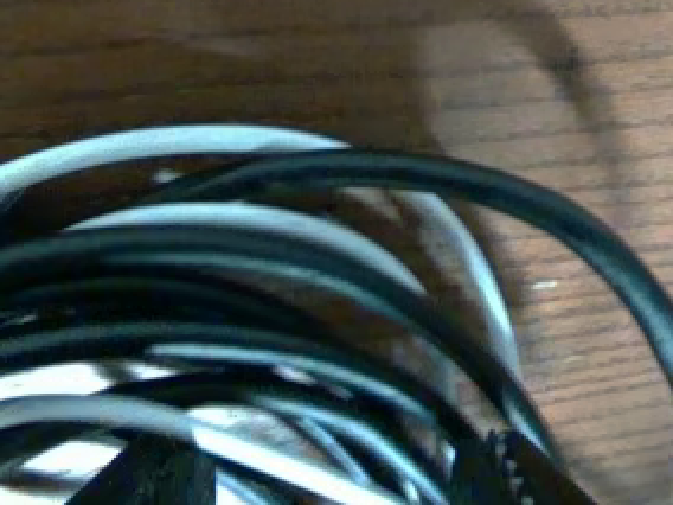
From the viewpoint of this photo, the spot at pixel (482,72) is 10 cm away.
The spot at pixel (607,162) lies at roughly 11 cm from the camera.
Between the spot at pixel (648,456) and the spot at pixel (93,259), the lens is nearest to the spot at pixel (93,259).
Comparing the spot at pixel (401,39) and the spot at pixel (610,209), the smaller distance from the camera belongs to the spot at pixel (401,39).
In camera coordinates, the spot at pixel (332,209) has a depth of 11 cm.
